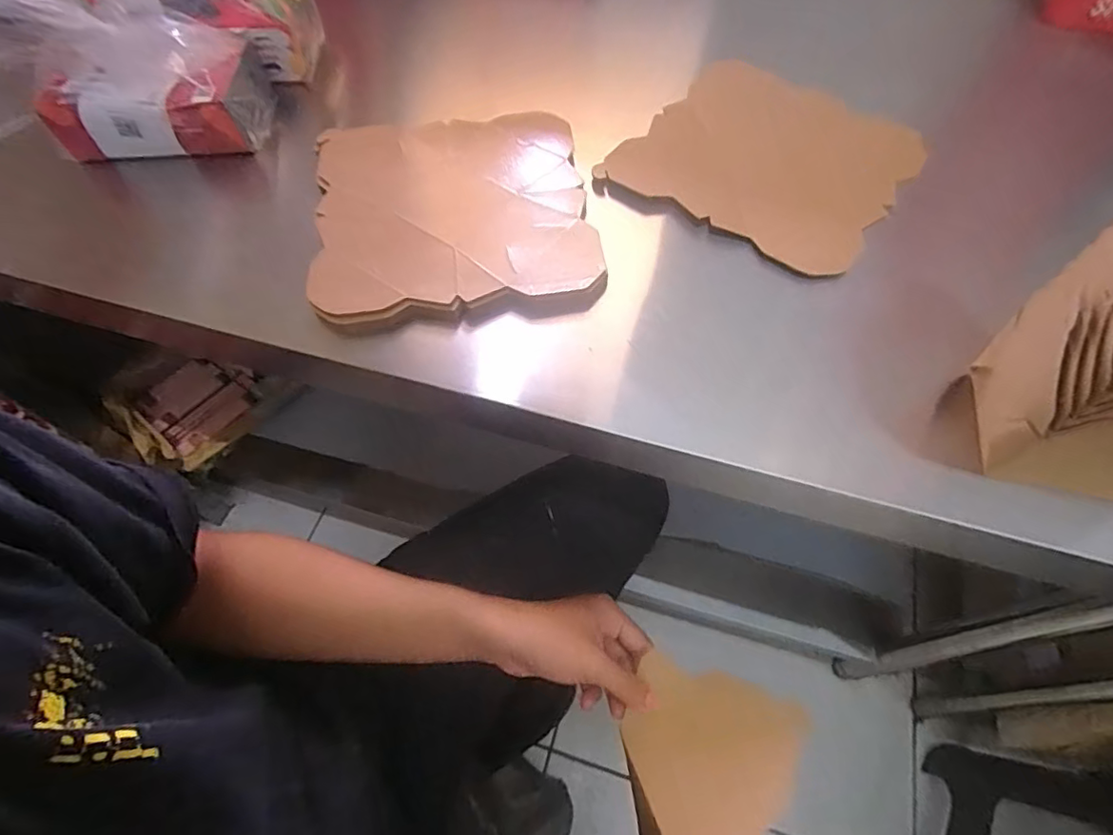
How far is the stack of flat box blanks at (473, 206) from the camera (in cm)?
52.2
